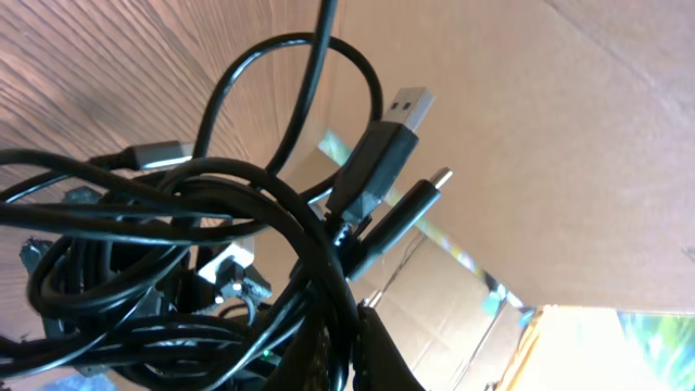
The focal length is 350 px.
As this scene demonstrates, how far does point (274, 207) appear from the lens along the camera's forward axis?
9.5cm

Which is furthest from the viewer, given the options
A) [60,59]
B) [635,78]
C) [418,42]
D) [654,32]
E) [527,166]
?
[527,166]

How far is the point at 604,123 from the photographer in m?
0.426

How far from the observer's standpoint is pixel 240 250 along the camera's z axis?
0.265m

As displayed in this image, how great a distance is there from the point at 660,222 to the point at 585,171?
118 millimetres

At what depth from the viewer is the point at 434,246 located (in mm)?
1042

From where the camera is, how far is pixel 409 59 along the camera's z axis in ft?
1.865

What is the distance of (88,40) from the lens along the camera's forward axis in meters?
0.259

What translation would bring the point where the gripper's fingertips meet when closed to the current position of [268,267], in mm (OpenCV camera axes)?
(-222, 166, 890)

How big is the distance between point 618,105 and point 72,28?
52.4 cm

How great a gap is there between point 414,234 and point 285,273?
390 mm

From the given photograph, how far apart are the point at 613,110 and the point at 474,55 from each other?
0.588ft

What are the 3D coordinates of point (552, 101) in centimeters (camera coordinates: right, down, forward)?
(26.3, -12.2, 45.2)

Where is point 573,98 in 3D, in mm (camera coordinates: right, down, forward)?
(275, -119, 427)

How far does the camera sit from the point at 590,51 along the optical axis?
0.373m

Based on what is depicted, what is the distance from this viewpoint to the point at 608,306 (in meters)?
0.739

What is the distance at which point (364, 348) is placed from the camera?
67 mm

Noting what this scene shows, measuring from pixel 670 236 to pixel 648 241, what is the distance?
3.5 centimetres

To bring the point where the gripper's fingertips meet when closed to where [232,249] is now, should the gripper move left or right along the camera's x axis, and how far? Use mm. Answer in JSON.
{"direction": "left", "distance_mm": 85}

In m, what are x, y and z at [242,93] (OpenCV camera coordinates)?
(-0.148, -0.143, 0.494)

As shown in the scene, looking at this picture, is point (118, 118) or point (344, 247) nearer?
point (344, 247)

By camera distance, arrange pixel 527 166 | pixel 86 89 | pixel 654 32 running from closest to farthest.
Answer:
1. pixel 86 89
2. pixel 654 32
3. pixel 527 166

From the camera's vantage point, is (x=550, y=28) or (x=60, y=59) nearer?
(x=60, y=59)

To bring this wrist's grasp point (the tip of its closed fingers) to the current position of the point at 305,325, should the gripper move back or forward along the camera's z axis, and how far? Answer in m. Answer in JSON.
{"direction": "back", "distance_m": 0.017}

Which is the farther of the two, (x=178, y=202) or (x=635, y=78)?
(x=635, y=78)

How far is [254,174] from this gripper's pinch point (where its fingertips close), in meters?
0.048

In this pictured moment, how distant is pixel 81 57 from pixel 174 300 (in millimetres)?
196
